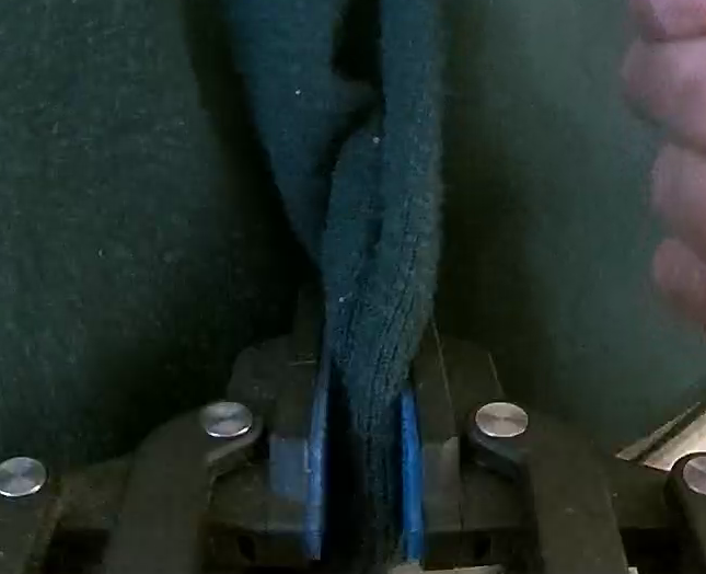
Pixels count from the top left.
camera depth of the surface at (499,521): 7.4 centimeters
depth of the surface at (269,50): 12.7 centimeters
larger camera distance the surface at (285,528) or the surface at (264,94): the surface at (264,94)
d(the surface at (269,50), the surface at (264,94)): 0.9 centimeters
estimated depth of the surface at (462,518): 7.3 centimeters
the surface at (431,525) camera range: 7.3 centimeters
